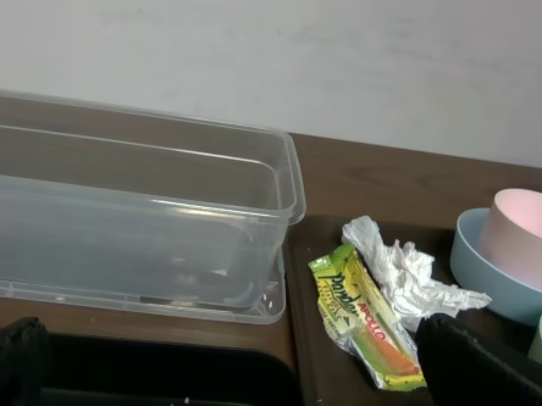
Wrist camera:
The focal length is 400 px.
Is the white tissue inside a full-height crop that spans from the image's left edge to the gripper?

No.

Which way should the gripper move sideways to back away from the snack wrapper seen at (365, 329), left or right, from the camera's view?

Left.

